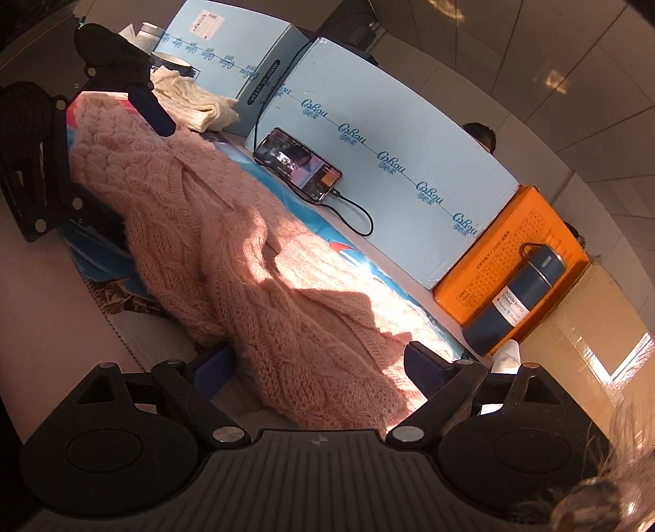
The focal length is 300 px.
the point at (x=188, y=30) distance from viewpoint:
588 mm
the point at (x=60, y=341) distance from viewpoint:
102 mm
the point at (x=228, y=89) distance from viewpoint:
555 mm
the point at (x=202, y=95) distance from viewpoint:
468 mm
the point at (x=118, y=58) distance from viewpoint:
153 mm
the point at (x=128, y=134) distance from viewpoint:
262 mm
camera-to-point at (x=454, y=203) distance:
507 mm
